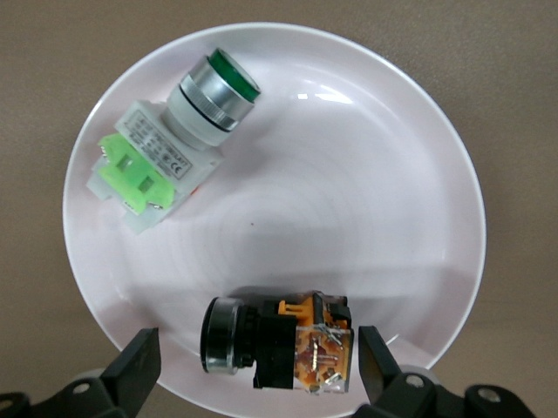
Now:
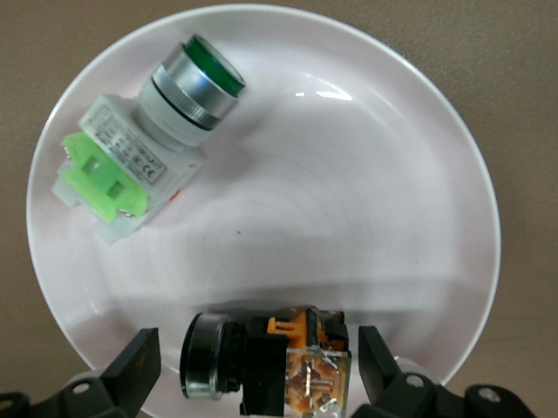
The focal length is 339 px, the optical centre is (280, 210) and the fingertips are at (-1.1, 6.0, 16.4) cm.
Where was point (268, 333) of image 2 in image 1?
[279, 314]
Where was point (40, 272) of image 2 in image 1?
[73, 259]
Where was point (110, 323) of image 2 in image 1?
[133, 307]
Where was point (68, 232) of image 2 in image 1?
[98, 223]
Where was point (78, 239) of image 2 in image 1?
[107, 230]
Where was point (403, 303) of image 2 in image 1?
[400, 289]
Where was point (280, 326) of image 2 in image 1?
[289, 308]
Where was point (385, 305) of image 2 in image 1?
[384, 290]
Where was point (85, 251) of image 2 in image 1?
[112, 240]
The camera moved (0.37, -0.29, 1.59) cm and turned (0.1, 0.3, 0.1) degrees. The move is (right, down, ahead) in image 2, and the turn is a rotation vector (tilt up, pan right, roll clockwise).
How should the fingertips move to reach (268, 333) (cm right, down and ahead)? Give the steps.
Match in image 1: (279, 314)
Lens distortion: small
Corrected for the turn = (279, 314) rotated by (-0.1, -0.3, -0.1) degrees = (277, 315)
Shift in y = 315 - 333 = -18 px
Pixels from centre = 315 - 210 = 105 px
Depth = (focal length · move down - pixels from centre · move ahead) / shift = (339 · (-0.29) - 105 · 1.59) / (-18) = (-98.31 - 166.95) / (-18) = -265.26 / (-18) = 14.7 cm
Right of the camera = (x - centre x) · depth / focal length = (268 - 280) · 14.7 / 339 = -0.5 cm
Down from the camera = (y - centre y) · depth / focal length = (333 - 210) · 14.7 / 339 = 5.3 cm
Offset = (right, down, depth) - fingertips = (-0.5, 5.3, 14.7) - (-1.1, 6.0, 16.4) = (0.6, -0.7, -1.7) cm
Between the fingers? yes
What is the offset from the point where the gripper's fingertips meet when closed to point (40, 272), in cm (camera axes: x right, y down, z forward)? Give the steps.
Match in image 1: (73, 259)
Lens distortion: small
Corrected for the turn = (73, 259) rotated by (-0.1, -0.3, -0.1) degrees = (71, 260)
Shift in x = 71 - 40 = 31 px
Pixels from centre = 71 - 280 = -209 px
Depth = (focal length · move right - pixels from centre · move ahead) / shift = (339 · 0.37 - (-209) · 1.59) / 31 = (125.43 - (-332.31)) / 31 = 457.74 / 31 = 14.8 cm
Right of the camera ≈ -10.7 cm
Down from the camera ≈ 2.7 cm
Offset = (right, down, depth) - fingertips = (-10.7, 2.7, 14.8) - (-1.1, 6.0, 16.4) = (-9.6, -3.3, -1.6) cm
Between the fingers? no
